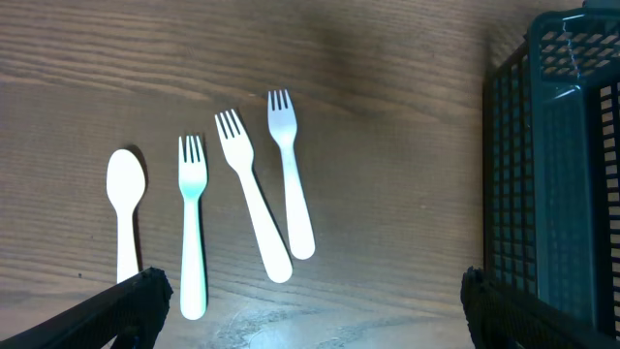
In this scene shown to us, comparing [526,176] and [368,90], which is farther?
[368,90]

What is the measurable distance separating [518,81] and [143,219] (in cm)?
34.2

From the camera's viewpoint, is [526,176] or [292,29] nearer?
[526,176]

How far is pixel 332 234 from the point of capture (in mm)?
289

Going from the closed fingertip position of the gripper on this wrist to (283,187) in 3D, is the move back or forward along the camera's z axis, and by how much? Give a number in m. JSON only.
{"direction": "forward", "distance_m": 0.197}

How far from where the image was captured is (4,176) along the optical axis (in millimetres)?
285

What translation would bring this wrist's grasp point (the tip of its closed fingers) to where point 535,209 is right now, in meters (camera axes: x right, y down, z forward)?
(0.152, -0.010, 0.117)

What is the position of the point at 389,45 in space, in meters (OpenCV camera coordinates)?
(0.077, -0.130, 0.313)

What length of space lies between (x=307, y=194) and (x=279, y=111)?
0.082 m

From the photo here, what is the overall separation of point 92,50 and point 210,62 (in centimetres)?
11.5

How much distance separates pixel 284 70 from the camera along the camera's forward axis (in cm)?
30.6

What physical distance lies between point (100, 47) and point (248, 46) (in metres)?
0.144

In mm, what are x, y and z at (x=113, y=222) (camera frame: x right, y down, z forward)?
(-181, 43, 283)

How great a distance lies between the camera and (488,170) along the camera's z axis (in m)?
0.291

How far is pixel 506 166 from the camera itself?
0.262 m

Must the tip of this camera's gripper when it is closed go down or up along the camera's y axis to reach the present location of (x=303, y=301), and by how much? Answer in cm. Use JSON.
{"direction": "down", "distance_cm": 8.0}

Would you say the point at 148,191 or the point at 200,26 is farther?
the point at 200,26

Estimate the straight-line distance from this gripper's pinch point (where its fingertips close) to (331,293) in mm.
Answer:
202

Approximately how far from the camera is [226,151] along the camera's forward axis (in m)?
0.291

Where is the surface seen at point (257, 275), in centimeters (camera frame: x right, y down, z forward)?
(-5.0, 9.0, 28.2)

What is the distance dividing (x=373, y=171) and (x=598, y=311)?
23.7 centimetres

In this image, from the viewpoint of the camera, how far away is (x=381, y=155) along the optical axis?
299 millimetres

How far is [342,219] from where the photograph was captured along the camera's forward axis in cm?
29.1

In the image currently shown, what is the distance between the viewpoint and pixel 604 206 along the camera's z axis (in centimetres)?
28.6

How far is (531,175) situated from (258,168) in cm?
21.9
